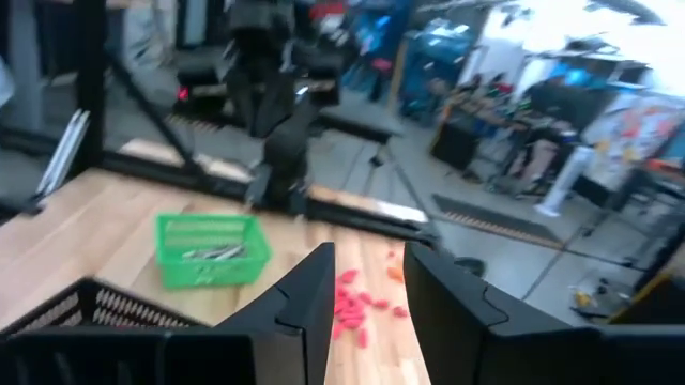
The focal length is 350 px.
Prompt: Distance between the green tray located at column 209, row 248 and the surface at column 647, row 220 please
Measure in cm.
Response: 460.3 centimeters

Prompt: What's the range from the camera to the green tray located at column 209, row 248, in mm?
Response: 556 millimeters

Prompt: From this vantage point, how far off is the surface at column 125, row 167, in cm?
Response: 67.4 centimeters

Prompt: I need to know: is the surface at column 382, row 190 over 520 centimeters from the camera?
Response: no

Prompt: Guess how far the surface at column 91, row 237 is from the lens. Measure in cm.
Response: 50.4 centimeters

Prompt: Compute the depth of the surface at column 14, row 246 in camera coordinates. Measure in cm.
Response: 44.7 centimeters

